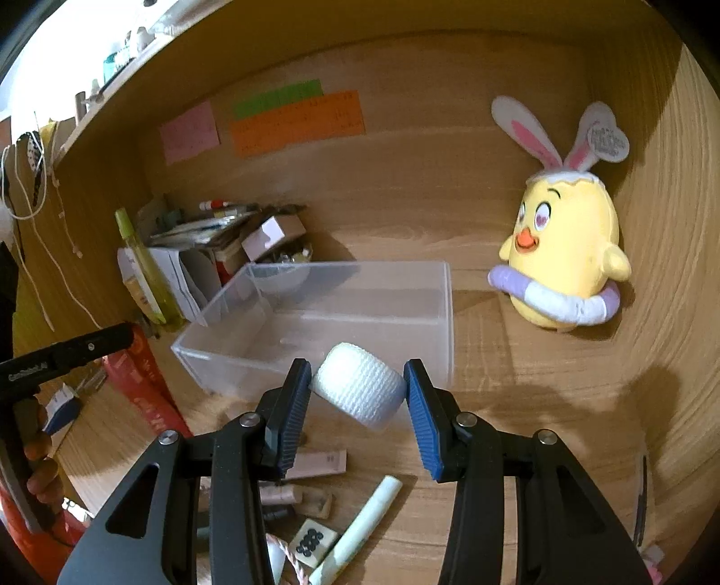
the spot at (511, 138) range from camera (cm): 27
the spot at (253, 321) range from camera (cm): 35
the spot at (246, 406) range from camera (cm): 26
